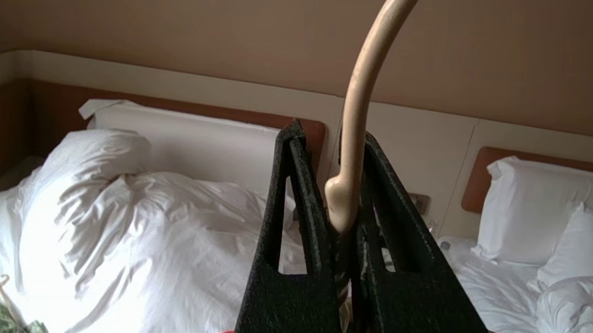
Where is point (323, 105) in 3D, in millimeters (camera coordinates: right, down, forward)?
(97, -225, 1630)

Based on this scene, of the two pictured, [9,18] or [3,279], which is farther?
[9,18]

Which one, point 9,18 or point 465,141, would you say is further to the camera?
point 465,141

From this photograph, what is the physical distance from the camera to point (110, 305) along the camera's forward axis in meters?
0.94

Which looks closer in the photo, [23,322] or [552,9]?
[23,322]

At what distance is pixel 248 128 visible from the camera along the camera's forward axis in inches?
60.67

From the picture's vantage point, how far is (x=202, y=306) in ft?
3.18

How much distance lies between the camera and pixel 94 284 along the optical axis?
0.95 meters

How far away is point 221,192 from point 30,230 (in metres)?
0.52

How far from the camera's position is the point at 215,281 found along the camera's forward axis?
100.7 centimetres

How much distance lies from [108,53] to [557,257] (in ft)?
6.07

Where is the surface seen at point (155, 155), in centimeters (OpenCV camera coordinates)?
(-47.3, -3.9, 147.8)

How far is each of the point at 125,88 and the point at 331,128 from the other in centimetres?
75.6

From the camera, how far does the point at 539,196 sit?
1753mm

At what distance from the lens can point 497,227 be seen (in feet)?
5.86

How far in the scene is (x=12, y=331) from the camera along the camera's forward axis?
3.154 feet

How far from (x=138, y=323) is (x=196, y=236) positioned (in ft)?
0.73
